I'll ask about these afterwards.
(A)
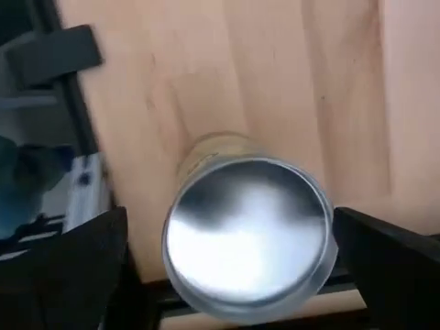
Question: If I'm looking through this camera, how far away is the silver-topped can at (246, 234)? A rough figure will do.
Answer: 116 mm

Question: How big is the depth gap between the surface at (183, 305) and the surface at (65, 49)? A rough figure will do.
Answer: 35 mm

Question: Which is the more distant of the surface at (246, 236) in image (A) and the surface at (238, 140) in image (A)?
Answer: the surface at (238, 140) in image (A)

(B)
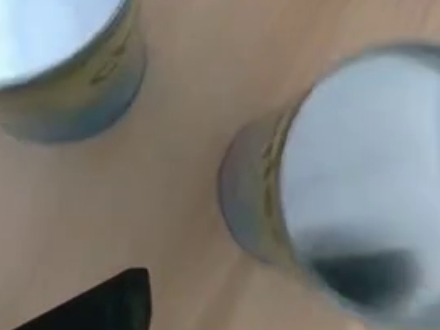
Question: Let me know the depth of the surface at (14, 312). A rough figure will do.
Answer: 199 mm

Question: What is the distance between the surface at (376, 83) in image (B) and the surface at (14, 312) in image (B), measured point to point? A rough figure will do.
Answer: 154 mm

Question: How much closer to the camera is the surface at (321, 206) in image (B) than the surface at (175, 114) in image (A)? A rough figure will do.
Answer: 81 mm

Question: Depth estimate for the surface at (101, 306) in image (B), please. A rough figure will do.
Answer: 87 mm

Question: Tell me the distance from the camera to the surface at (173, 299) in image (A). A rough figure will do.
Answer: 217 mm

